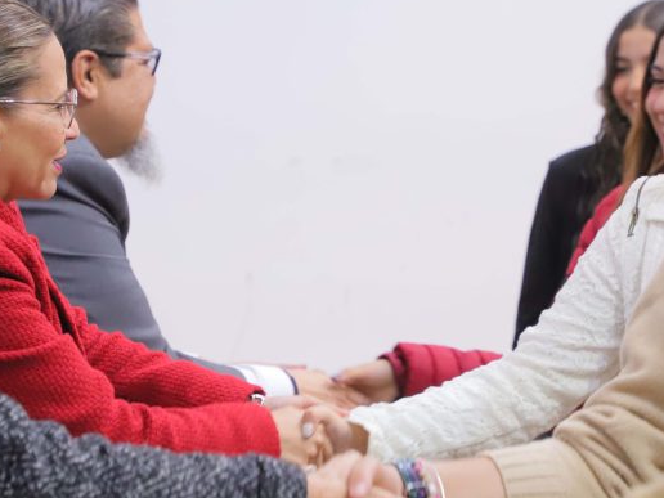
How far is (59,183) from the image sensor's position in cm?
280

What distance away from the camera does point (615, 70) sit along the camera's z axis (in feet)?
12.4

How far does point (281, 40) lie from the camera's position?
170 inches

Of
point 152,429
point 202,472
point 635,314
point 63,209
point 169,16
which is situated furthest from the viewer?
point 169,16

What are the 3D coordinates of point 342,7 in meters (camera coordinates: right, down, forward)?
(0.03, -0.73, 4.33)

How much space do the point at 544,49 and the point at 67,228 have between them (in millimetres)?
2059

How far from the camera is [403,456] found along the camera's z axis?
84.9 inches

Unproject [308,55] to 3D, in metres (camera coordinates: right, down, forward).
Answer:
(-0.07, -0.58, 4.33)

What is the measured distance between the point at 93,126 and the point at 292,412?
4.41 ft

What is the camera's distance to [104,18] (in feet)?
10.7

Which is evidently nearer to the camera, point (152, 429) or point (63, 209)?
point (152, 429)

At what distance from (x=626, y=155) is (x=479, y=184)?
4.24 ft

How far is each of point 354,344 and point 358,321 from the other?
0.07 metres

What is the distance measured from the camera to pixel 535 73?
14.4 ft

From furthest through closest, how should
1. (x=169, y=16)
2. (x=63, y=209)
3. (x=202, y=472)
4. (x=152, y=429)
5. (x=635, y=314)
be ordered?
(x=169, y=16) → (x=63, y=209) → (x=152, y=429) → (x=635, y=314) → (x=202, y=472)

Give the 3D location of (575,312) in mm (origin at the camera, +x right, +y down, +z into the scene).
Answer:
(369, 96, 2151)

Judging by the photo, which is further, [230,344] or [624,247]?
[230,344]

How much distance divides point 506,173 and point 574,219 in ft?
2.29

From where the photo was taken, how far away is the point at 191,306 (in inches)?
170

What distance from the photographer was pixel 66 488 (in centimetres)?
123

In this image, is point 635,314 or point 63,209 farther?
point 63,209

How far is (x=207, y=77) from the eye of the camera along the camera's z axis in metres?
4.29

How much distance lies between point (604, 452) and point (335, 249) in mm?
2727
